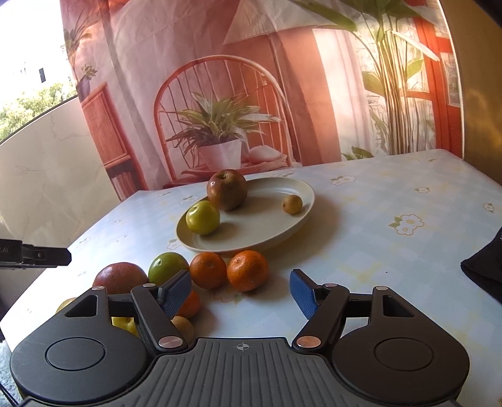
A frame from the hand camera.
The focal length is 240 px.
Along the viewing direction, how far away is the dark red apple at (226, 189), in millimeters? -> 344 mm
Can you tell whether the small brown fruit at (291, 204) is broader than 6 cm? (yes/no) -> no
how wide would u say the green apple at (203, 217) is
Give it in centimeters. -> 4.6 cm
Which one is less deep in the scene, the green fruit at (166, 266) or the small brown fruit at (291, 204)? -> the green fruit
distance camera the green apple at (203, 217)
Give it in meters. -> 0.309 m
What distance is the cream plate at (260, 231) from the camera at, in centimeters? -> 29.7 cm
